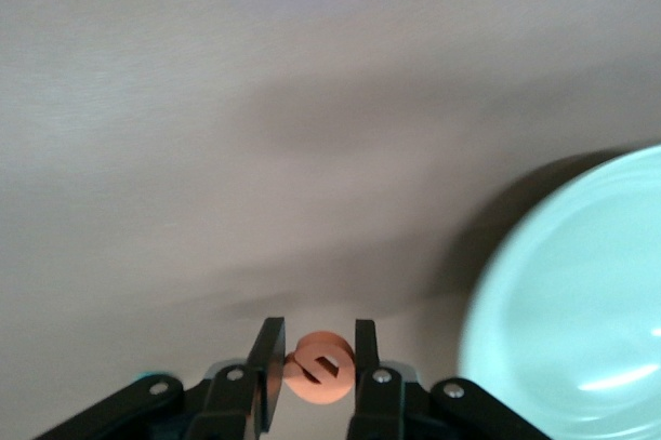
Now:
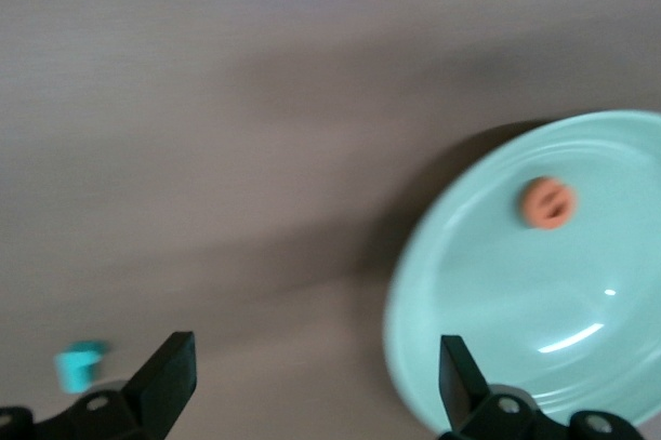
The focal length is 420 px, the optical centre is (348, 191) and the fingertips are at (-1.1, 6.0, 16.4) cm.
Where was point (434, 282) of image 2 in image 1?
[502, 319]
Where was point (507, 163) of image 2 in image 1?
[580, 195]
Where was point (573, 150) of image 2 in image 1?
[644, 181]
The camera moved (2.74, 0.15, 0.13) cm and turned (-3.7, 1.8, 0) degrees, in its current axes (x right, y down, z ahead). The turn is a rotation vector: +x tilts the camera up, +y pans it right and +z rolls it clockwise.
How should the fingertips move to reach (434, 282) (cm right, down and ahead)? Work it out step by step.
In image 1: (502, 319)
Lens distortion: small
With the camera's turn undone = (502, 319) rotated by (3.7, -1.8, 0) degrees = (485, 289)
Parallax in x = 485 - 434 = 51 px
Pixels from centre = 485 - 348 = 137 px
Depth = (focal length · move right - pixels from centre · move ahead) / parallax = (420 · 2.74 - 137 · 0.13) / 51 = (1150.8 - 17.81) / 51 = 1132.99 / 51 = 22.2 cm
Right of the camera = (x - centre x) · depth / focal length = (434 - 348) · 22.2 / 420 = 4.5 cm
Down from the camera = (y - centre y) · depth / focal length = (282 - 191) · 22.2 / 420 = 4.8 cm
Offset = (right, down, depth) - fingertips = (4.5, 4.8, 22.2) - (-1.1, 6.0, 16.4) = (5.6, -1.2, 5.8) cm
Between the fingers? no
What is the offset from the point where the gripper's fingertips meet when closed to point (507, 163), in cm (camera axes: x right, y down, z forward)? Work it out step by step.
In image 1: (580, 195)
Lens distortion: small
With the camera's turn undone = (580, 195) rotated by (3.7, -1.8, 0) degrees = (563, 168)
Parallax in x = 563 - 507 = 56 px
Pixels from centre = 563 - 348 = 215 px
Depth = (focal length · move right - pixels from centre · move ahead) / parallax = (420 · 2.74 - 215 · 0.13) / 56 = (1150.8 - 27.95) / 56 = 1122.85 / 56 = 20.1 cm
Right of the camera = (x - centre x) · depth / focal length = (507 - 348) · 20.1 / 420 = 7.6 cm
Down from the camera = (y - centre y) · depth / focal length = (163 - 191) · 20.1 / 420 = -1.3 cm
Offset = (right, down, depth) - fingertips = (7.6, -1.3, 20.1) - (-1.1, 6.0, 16.4) = (8.7, -7.3, 3.7) cm
Between the fingers? no
